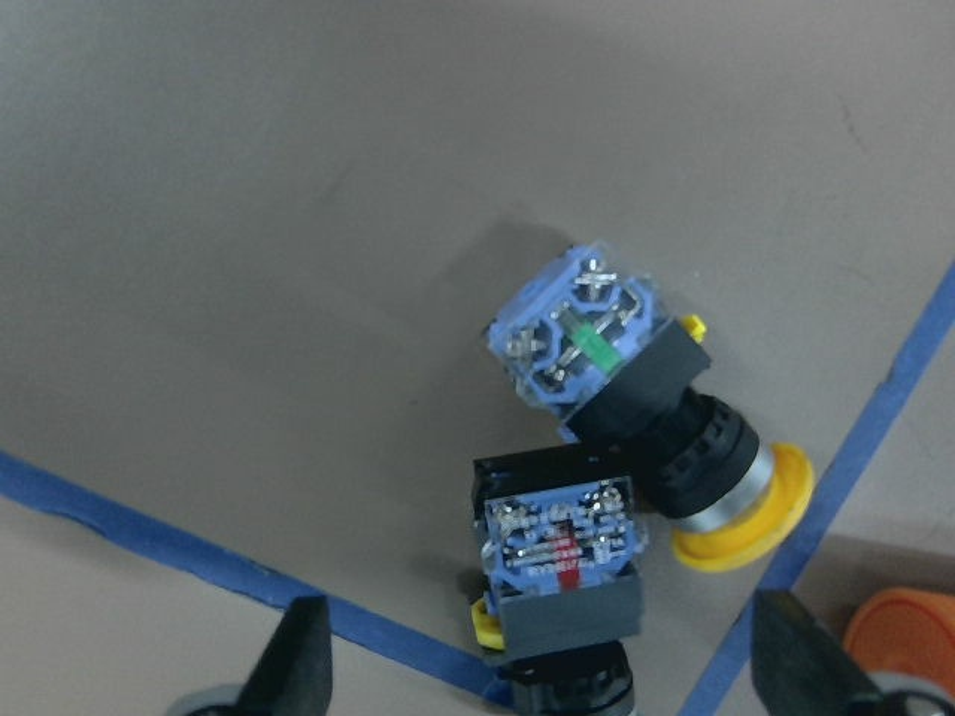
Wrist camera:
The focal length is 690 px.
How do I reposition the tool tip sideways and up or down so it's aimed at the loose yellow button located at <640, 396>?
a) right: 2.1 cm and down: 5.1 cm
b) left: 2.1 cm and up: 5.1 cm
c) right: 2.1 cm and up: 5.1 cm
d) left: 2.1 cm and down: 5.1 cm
c
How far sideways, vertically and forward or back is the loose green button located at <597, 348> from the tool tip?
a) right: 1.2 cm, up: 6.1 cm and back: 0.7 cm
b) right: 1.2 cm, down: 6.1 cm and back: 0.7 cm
a
